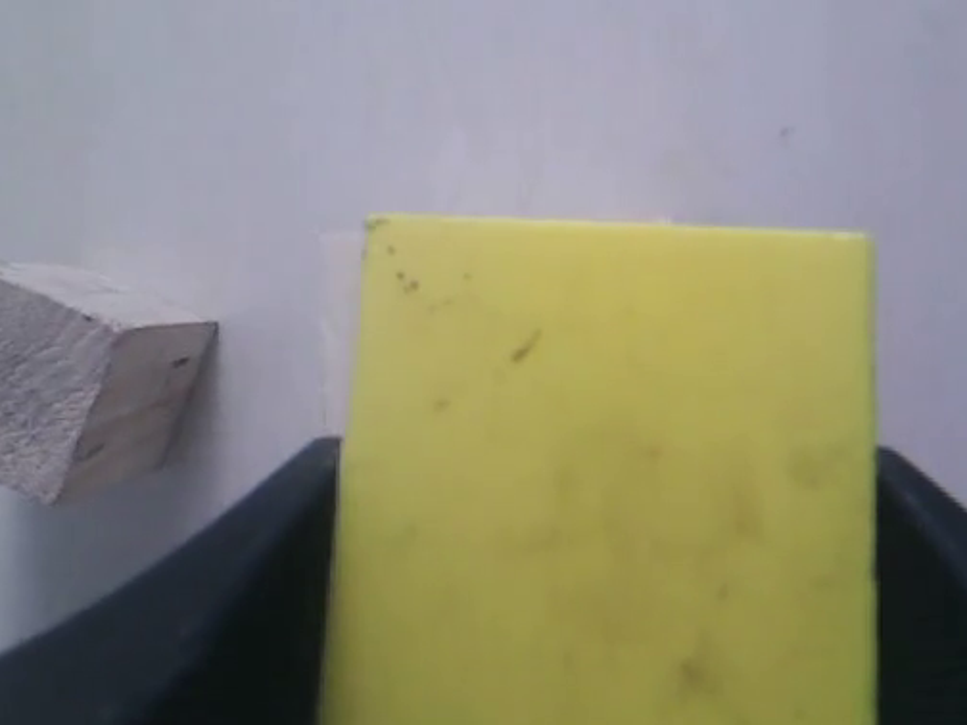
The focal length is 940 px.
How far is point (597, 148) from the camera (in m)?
0.283
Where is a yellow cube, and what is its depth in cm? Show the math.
Position in the image: (607, 497)
Edges: (340, 488), (873, 488)
Span in pixels = 873 - 340 = 533 px
Actual span ≈ 5.7 cm
Depth = focal length * actual span / span in pixels = 940 * 5.7 / 533 = 10.1 cm
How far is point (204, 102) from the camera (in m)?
0.294
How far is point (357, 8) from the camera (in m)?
0.292
